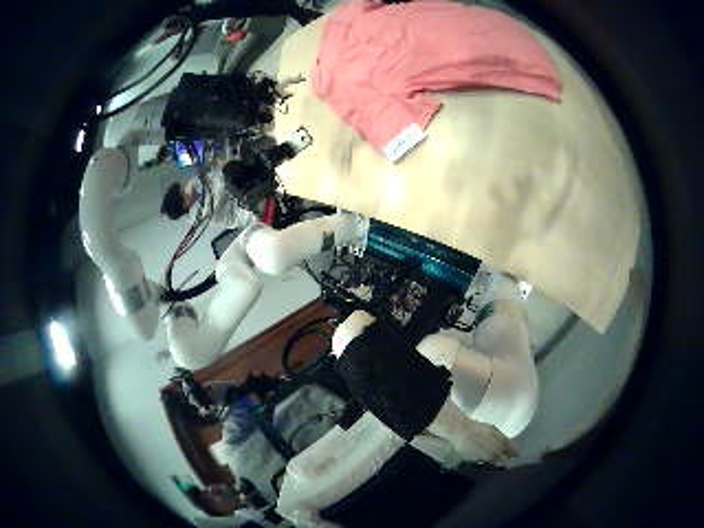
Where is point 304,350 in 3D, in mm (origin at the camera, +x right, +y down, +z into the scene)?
(-391, 864, 1417)

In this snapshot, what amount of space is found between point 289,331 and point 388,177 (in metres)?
1.604

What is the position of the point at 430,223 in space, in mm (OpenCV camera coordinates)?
(182, -78, 331)

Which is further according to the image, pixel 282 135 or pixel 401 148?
pixel 282 135

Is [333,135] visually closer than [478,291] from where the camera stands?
No

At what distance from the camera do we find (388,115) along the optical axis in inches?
11.25

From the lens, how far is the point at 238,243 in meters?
0.360

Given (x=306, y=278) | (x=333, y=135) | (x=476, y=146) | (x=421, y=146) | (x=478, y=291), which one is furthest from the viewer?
(x=306, y=278)

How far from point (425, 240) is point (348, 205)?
9.24 inches

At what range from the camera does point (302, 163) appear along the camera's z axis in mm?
531

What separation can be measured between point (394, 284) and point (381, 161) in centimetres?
29.0

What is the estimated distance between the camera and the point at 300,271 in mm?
2194

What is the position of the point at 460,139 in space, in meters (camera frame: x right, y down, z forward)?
(0.210, -0.220, 0.220)

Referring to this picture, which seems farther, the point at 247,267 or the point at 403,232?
the point at 403,232

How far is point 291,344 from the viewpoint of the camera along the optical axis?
2.099ft

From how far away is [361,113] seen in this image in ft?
1.039

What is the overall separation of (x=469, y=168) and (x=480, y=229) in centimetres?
11.8

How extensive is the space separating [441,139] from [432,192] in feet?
0.357

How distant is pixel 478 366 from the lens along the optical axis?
0.122 m

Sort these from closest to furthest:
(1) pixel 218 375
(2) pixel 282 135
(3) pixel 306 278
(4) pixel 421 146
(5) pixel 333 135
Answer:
1. (4) pixel 421 146
2. (5) pixel 333 135
3. (2) pixel 282 135
4. (1) pixel 218 375
5. (3) pixel 306 278

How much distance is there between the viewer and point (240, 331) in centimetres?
139.5

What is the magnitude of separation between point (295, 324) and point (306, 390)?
45.00 inches

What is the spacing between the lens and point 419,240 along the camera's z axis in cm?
40.8
